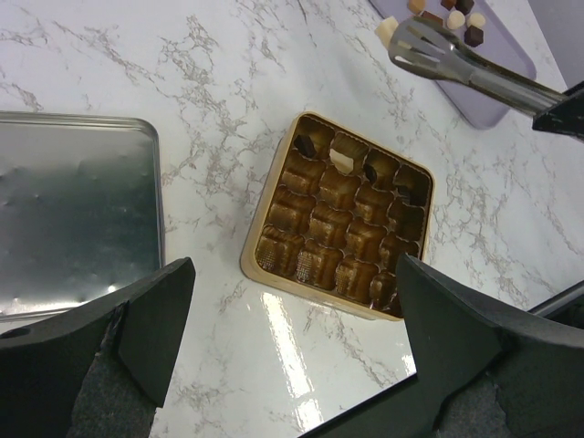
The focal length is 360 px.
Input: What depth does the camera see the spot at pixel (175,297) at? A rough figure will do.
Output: About 13 cm.
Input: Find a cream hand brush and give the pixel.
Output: No cream hand brush in view.
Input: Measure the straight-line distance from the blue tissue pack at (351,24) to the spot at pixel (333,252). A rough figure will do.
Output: Can't see any blue tissue pack.
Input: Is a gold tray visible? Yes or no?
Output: Yes.
